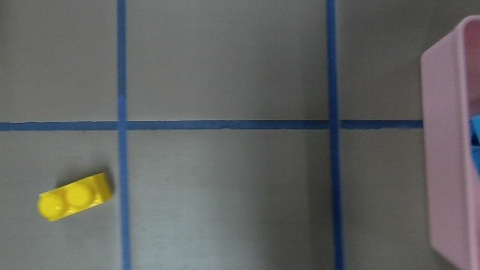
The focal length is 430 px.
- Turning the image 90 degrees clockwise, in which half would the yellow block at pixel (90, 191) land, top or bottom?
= top
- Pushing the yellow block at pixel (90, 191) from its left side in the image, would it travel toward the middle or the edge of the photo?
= the middle
